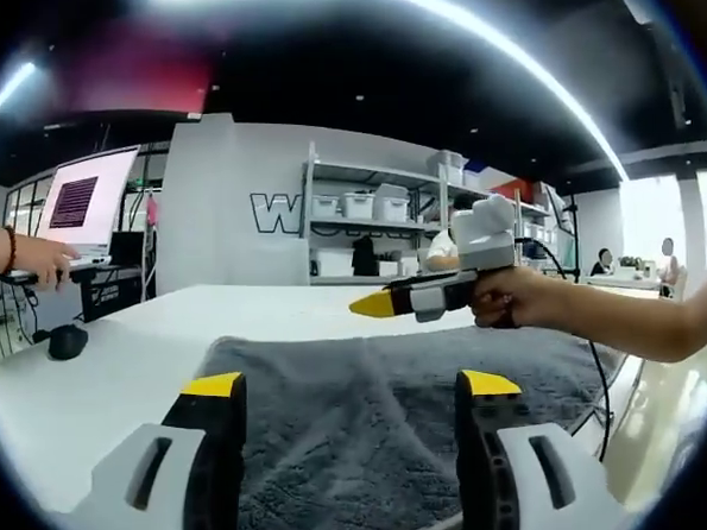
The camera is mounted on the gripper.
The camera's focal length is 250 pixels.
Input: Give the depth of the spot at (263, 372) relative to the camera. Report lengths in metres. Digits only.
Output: 0.258
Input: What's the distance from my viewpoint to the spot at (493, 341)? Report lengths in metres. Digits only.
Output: 0.371
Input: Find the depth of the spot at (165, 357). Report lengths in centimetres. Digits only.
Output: 25.5
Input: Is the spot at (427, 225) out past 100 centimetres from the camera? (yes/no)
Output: Yes
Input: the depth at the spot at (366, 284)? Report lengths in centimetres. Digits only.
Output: 254.5
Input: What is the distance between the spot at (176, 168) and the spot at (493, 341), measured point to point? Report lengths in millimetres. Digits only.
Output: 3085
